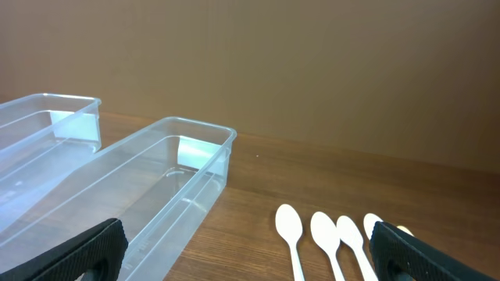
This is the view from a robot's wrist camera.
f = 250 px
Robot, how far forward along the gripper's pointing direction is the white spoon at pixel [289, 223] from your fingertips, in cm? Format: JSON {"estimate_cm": 20.5}
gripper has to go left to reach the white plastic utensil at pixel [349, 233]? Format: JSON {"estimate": false}
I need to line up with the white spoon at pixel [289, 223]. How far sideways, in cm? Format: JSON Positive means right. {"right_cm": 5.8}
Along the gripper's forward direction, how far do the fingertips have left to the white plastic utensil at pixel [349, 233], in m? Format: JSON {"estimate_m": 0.191}
